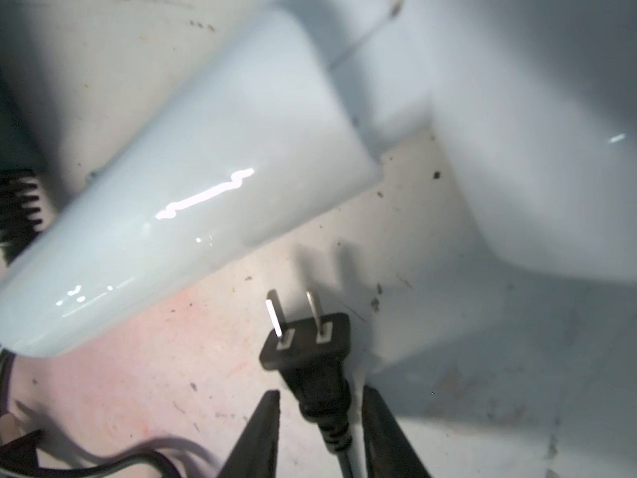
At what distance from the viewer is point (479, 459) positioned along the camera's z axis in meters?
0.091

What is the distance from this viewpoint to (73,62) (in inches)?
3.56

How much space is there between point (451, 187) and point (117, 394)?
0.528ft

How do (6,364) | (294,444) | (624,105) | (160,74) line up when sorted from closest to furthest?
(624,105)
(160,74)
(294,444)
(6,364)

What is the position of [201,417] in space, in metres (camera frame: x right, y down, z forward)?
(-0.051, 0.072, 0.113)

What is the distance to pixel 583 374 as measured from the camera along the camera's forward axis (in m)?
0.079

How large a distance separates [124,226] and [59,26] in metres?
0.079

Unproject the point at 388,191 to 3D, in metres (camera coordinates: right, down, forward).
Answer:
(0.020, -0.013, 0.079)

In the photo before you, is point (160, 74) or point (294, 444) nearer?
point (160, 74)

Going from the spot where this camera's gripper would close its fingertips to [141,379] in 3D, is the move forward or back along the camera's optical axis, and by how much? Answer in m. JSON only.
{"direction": "forward", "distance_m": 0.022}

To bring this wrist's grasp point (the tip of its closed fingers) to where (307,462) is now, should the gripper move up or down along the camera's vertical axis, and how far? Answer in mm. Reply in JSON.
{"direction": "down", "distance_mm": 31}

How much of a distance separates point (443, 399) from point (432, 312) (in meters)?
0.030

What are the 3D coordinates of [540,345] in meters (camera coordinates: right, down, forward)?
(0.065, 0.029, 0.080)

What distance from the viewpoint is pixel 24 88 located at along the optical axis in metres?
0.096

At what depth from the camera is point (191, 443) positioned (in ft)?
0.387

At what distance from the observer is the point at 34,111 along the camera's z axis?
0.097 m

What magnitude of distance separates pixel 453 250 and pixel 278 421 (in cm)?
7.0

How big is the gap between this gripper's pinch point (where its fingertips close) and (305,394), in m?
0.015

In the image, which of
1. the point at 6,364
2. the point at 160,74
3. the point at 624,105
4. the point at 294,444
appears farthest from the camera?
the point at 6,364

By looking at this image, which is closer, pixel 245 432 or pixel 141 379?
pixel 245 432

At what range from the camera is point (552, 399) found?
0.082 m

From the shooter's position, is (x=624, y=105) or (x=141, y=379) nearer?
(x=624, y=105)

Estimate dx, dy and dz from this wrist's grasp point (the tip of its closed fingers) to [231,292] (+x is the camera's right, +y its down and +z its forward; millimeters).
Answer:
(-30, -35, 3)

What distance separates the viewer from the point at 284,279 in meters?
0.092

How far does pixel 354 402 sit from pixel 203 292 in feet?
0.220

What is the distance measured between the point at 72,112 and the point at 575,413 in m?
0.190

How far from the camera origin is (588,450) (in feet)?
0.273
